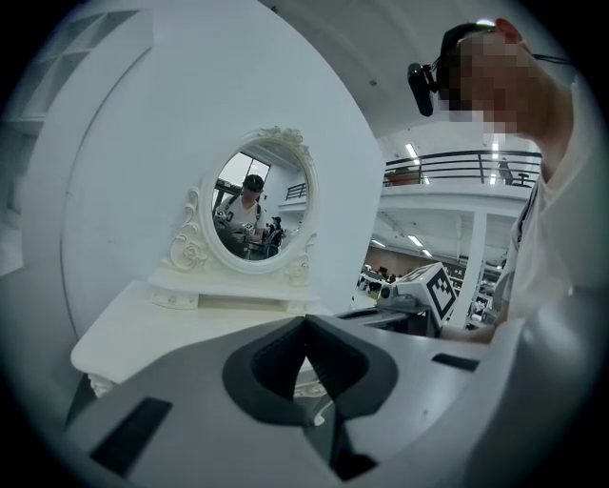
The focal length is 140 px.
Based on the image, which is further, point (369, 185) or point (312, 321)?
point (369, 185)

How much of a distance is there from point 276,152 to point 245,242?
452 millimetres

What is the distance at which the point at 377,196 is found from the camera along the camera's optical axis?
1098 millimetres

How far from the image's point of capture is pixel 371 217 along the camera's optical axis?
3.574 feet

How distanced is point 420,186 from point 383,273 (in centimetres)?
413.7

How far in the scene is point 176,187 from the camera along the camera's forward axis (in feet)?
1.37

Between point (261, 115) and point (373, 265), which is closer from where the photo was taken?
point (261, 115)

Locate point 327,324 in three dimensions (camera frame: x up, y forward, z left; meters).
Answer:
(-0.053, 0.087, -0.016)

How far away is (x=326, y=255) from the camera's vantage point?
33.90 inches

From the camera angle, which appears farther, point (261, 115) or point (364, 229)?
point (364, 229)

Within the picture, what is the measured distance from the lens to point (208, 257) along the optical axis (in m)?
0.52

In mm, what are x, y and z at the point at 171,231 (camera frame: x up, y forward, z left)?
(50, 436, 507)

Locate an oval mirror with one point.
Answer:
(255, 205)

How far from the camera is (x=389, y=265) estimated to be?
17.408 ft

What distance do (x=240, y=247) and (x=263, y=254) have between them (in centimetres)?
11.4

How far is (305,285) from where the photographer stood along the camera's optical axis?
2.591 ft

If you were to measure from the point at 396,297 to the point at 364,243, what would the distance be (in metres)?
0.98

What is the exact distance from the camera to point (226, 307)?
1.698 ft
